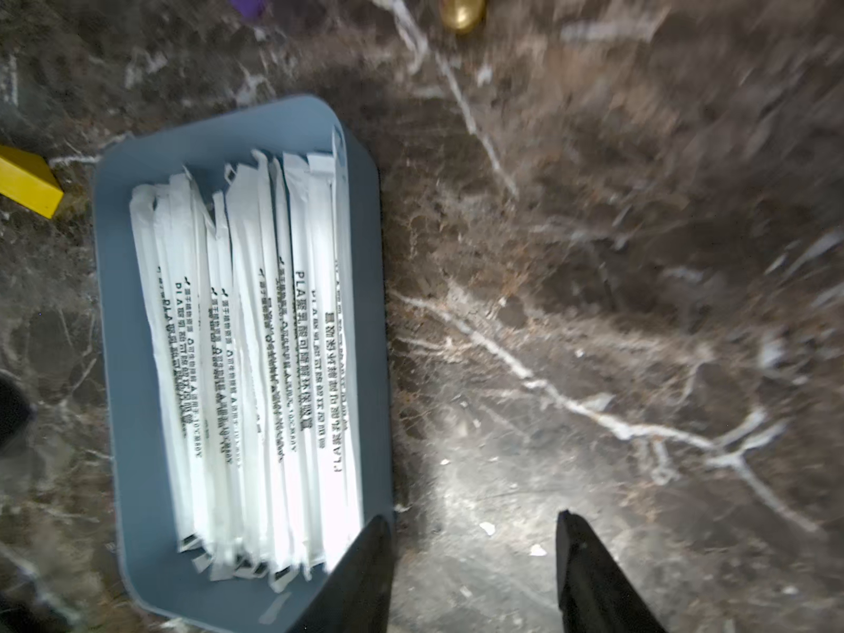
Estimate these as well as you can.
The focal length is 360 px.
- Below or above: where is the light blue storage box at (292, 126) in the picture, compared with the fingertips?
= above
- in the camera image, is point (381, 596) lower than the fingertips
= yes
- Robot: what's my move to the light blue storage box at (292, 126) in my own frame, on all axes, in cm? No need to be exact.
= left 10, up 9, forward 15
